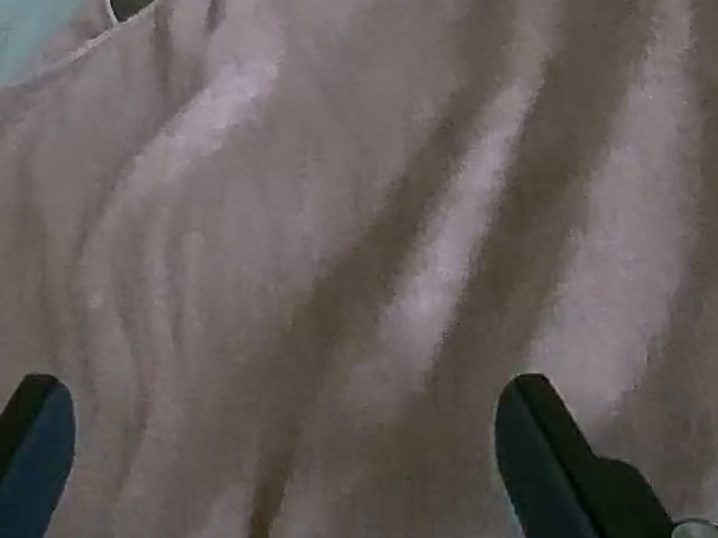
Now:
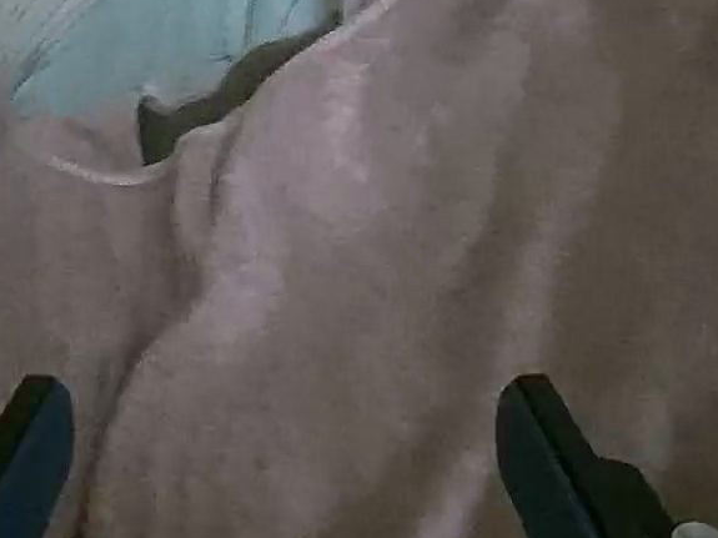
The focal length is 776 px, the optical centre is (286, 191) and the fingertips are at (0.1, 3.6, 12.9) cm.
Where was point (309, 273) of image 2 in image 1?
[311, 53]
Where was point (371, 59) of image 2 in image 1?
out of view
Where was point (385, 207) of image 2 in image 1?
out of view
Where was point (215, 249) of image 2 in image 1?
[216, 45]
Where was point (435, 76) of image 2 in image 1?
out of view
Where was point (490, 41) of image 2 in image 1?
out of view
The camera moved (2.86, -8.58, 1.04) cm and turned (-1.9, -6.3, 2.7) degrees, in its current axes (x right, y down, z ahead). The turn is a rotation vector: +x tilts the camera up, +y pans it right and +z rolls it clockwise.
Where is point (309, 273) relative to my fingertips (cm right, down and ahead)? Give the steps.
Match in image 1: (311, 53)
Lens distortion: small
With the camera's turn undone = (311, 53) rotated by (1.9, 6.3, -2.7) degrees = (390, 22)
Parallax in y = 22 - 273 = -251 px
Pixels from centre = 22 - 191 = -169 px
Depth = (focal length · move down - pixels from centre · move ahead) / parallax = (776 · (-8.58) - (-169) · 1.04) / (-251) = (-6658.08 - (-175.76)) / (-251) = -6482.32 / (-251) = 25.8 cm
Right of the camera = (x - centre x) · depth / focal length = (309 - 286) · 25.8 / 776 = 0.8 cm
Down from the camera = (y - centre y) · depth / focal length = (273 - 191) · 25.8 / 776 = 2.7 cm
From the fingertips = (right, down, depth) - fingertips = (0.8, 2.7, 25.8) - (0.1, 3.6, 12.9) = (0.7, -0.9, 12.9) cm
Between the fingers? no
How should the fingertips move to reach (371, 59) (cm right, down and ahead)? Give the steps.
Match in image 1: out of view, so can't triangulate
Estimated depth ≈ 26.6 cm
Right of the camera = (x - centre x) · depth / focal length = (371 - 286) · 26.6 / 776 = 2.9 cm
Down from the camera = (y - centre y) · depth / focal length = (59 - 191) · 26.6 / 776 = -4.5 cm
From the fingertips = (right, down, depth) - fingertips = (2.9, -4.5, 26.6) - (0.1, 3.6, 12.9) = (2.8, -8.1, 13.7) cm
Between the fingers? no
